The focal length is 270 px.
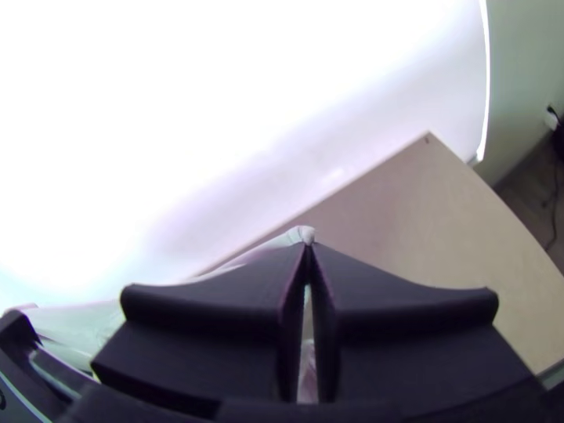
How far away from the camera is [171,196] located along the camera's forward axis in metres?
0.446

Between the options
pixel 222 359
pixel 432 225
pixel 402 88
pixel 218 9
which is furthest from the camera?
pixel 402 88

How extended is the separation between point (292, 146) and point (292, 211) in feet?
0.491

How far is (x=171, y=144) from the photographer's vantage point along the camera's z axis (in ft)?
1.237

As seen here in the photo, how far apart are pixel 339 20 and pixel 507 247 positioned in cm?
42.0

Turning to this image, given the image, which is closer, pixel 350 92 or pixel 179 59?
pixel 179 59

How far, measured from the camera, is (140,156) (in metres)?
0.373

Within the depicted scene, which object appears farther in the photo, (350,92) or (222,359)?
(350,92)

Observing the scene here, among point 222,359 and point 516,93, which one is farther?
point 516,93

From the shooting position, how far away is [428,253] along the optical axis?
1.187ft

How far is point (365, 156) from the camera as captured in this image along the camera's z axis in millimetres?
514

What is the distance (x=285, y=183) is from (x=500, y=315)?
431mm

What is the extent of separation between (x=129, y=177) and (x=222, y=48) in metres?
0.251

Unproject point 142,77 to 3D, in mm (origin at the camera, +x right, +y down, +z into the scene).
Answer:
(-192, -170, 291)

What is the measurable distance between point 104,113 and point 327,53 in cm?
33.9

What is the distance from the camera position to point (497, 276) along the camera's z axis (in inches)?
11.23

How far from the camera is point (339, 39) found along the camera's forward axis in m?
0.329

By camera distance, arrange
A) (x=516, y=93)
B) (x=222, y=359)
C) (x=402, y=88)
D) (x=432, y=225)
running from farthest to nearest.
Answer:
1. (x=516, y=93)
2. (x=402, y=88)
3. (x=432, y=225)
4. (x=222, y=359)

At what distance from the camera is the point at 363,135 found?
0.476 meters

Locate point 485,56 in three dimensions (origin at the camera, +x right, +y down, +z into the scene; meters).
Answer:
(0.463, -0.346, 0.406)

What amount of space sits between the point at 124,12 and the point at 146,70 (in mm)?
89

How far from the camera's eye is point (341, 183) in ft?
1.796

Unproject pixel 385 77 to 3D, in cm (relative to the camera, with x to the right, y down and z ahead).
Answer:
(17.6, -22.8, 39.6)
